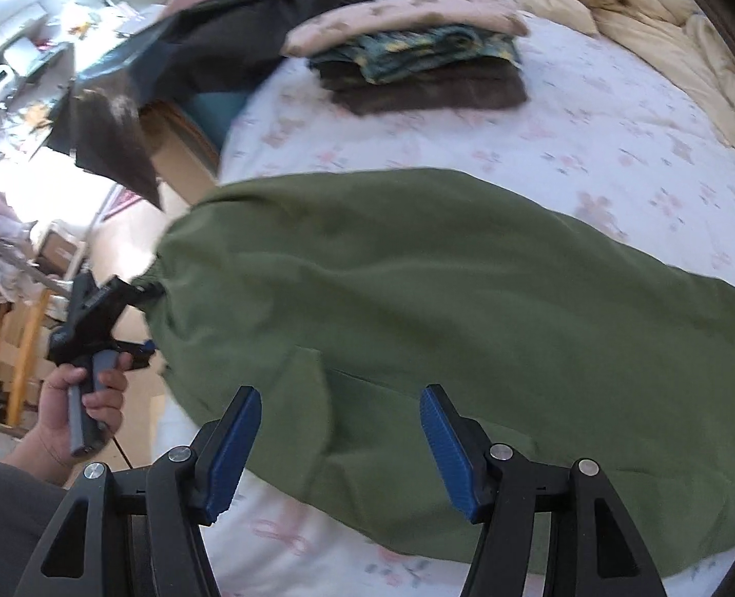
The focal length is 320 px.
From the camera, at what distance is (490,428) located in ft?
0.582

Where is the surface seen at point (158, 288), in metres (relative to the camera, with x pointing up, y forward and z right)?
(0.013, 0.281, -0.218)

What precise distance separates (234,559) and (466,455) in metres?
0.220

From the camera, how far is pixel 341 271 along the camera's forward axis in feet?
0.793

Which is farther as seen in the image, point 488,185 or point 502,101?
point 502,101

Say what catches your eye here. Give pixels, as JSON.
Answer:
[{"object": "cream blanket", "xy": [688, 47]}, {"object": "floral bed sheet", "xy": [611, 139]}]

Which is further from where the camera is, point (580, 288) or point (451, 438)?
point (580, 288)

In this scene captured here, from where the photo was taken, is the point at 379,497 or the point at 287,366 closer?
the point at 379,497

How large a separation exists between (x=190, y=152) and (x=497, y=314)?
18.83 inches

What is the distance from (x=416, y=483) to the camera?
0.553ft

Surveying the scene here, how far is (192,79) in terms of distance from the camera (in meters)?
0.300

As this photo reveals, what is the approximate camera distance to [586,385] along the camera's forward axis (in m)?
0.174

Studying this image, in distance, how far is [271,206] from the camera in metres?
0.290

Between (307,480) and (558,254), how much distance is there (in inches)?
9.61

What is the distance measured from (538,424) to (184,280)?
1.062 feet

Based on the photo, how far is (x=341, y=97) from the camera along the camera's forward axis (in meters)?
0.372

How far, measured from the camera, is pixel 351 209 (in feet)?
0.871

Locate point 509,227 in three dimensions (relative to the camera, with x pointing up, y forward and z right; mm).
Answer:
(57, 232, 115)
